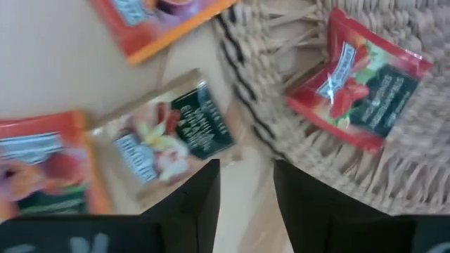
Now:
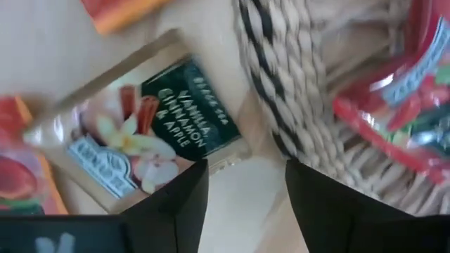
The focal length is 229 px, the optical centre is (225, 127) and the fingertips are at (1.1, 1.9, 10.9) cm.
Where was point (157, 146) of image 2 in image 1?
[176, 145]
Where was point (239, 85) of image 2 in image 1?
[225, 95]
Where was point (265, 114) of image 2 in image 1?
[245, 113]
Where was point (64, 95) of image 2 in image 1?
[113, 108]
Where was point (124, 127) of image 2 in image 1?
[155, 130]
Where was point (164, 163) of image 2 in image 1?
[179, 159]
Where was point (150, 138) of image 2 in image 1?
[172, 139]
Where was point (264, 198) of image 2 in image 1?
[251, 180]
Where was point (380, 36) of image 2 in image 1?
[316, 55]
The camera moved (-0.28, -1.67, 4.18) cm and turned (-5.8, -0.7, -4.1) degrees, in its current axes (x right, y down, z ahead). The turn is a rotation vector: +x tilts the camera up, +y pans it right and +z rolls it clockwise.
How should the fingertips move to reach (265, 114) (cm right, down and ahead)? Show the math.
Same point in image 1: (245, 113)
Lens distortion: small
Corrected for the turn = (245, 113) rotated by (5.8, 0.7, 4.1) degrees = (250, 91)
Disparity in y = 91 - 114 = -23 px
Pixels from centre = 91 - 127 = -36 px
Depth = (focal length * move down - pixels from centre * move ahead) / disparity = (229 * (-1.67) - (-36) * 4.18) / (-23) = (-382.43 - (-150.48)) / (-23) = -231.95 / (-23) = 10.1 cm
Right of the camera = (x - centre x) * depth / focal length = (265 - 225) * 10.1 / 229 = 1.8 cm
Down from the camera = (y - centre y) * depth / focal length = (114 - 127) * 10.1 / 229 = -0.6 cm
From the fingertips = (right, down, depth) - fingertips = (1.8, -0.6, 10.1) - (1.1, 1.9, 10.9) = (0.7, -2.5, -0.8) cm
Is that point where the fingertips would close? no
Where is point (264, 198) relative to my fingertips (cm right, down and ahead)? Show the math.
Same point in image 1: (251, 180)
Lens distortion: small
Corrected for the turn = (251, 180) rotated by (5.8, 0.7, 4.1) degrees = (250, 158)
Disparity in y = 158 - 198 = -40 px
Pixels from centre = 158 - 127 = 31 px
Depth = (focal length * move down - pixels from centre * move ahead) / disparity = (229 * (-1.67) - 31 * 4.18) / (-40) = (-382.43 - 129.58) / (-40) = -512.01 / (-40) = 12.8 cm
Right of the camera = (x - centre x) * depth / focal length = (264 - 225) * 12.8 / 229 = 2.2 cm
Down from the camera = (y - centre y) * depth / focal length = (198 - 127) * 12.8 / 229 = 4.0 cm
From the fingertips = (right, down, depth) - fingertips = (2.2, 4.0, 12.8) - (1.1, 1.9, 10.9) = (1.1, 2.1, 1.9) cm
Is that point where the fingertips would close? no
